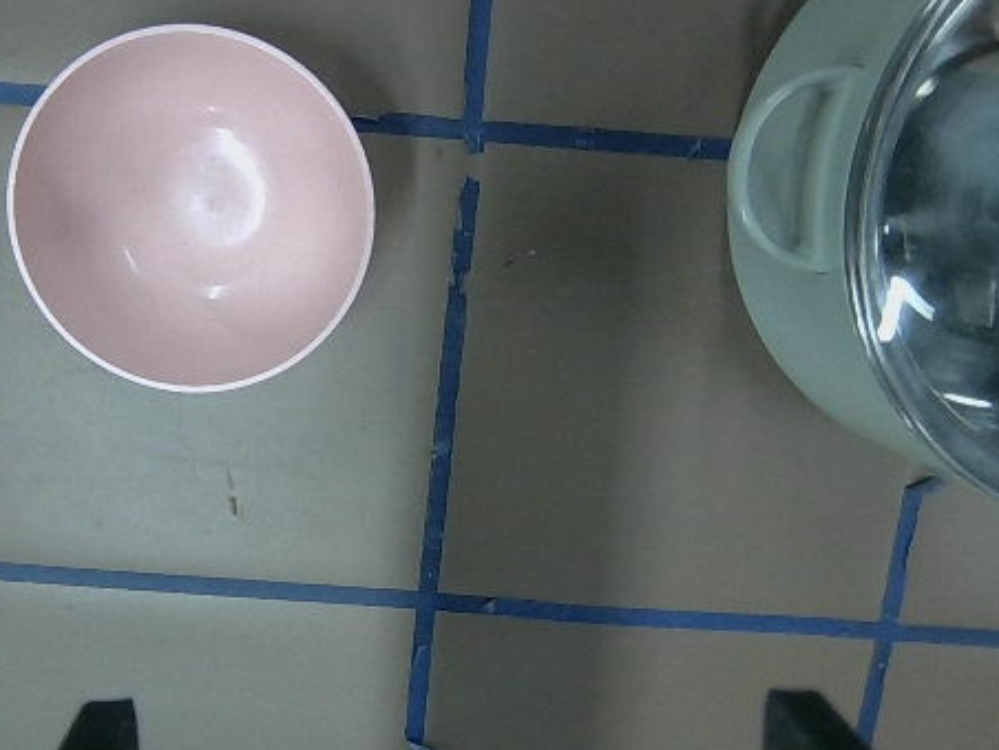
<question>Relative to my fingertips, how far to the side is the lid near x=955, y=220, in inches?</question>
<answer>9.5 in right</answer>
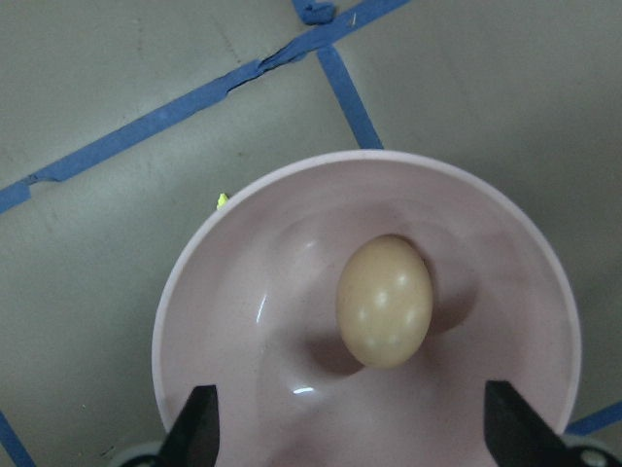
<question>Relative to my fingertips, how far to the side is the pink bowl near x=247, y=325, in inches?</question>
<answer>1.7 in left</answer>
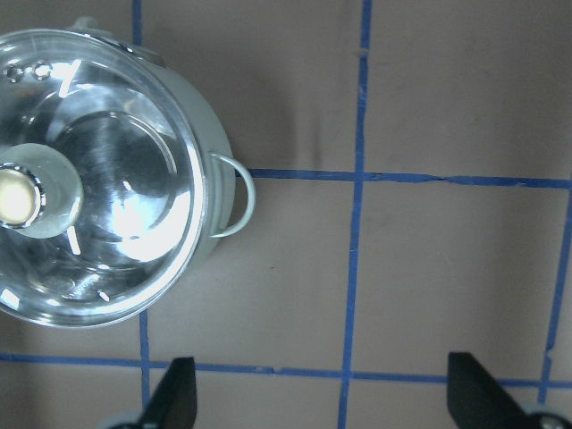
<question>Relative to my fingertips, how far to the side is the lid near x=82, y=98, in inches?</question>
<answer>8.2 in left</answer>
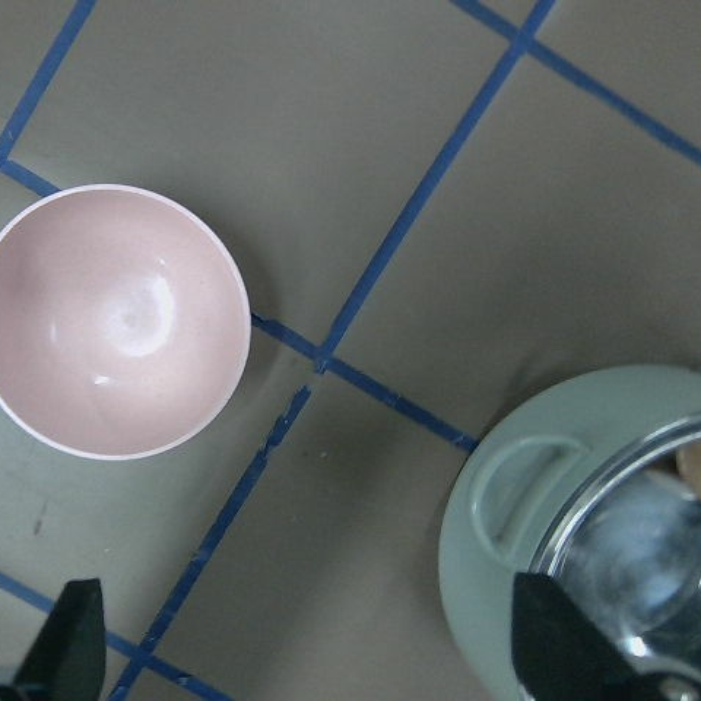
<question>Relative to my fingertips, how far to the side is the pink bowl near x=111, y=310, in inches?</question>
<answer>4.1 in left</answer>
